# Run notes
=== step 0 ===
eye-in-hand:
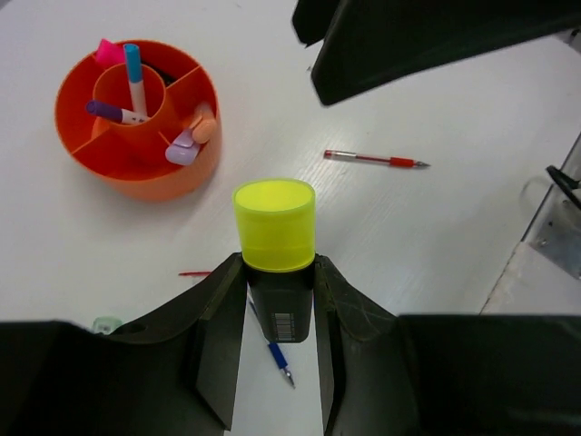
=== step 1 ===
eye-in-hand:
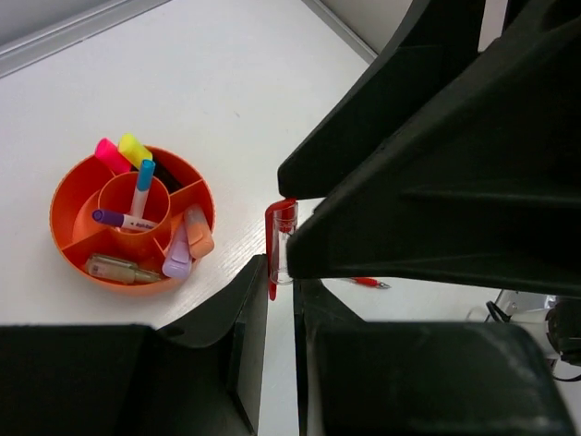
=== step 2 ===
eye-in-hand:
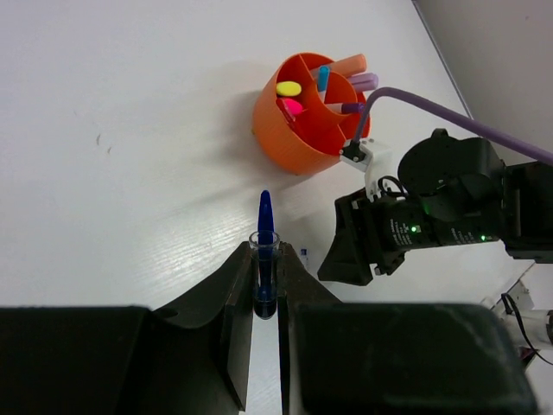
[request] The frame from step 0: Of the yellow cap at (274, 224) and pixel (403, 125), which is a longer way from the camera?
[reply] Pixel (403, 125), I'd say.
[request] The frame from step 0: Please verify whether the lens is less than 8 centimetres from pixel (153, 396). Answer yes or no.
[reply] Yes.
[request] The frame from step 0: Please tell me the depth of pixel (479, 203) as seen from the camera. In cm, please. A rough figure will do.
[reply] Somewhere near 46 centimetres.
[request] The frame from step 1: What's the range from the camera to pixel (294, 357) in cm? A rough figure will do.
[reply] Roughly 44 centimetres from the viewpoint.
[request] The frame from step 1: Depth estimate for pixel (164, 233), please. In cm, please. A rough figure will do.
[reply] It's roughly 35 centimetres from the lens.
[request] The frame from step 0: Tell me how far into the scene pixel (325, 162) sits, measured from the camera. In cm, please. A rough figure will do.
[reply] It's 44 centimetres away.
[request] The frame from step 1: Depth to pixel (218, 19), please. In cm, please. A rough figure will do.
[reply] 59 centimetres or so.
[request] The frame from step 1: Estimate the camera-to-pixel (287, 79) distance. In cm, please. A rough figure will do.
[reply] It's roughly 59 centimetres from the lens.
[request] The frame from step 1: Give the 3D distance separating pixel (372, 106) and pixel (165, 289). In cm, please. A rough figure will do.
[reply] About 34 centimetres.
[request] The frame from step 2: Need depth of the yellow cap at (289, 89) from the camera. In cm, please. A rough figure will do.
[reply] 40 centimetres, roughly.
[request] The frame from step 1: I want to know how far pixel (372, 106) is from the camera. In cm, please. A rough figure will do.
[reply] Its depth is about 13 centimetres.
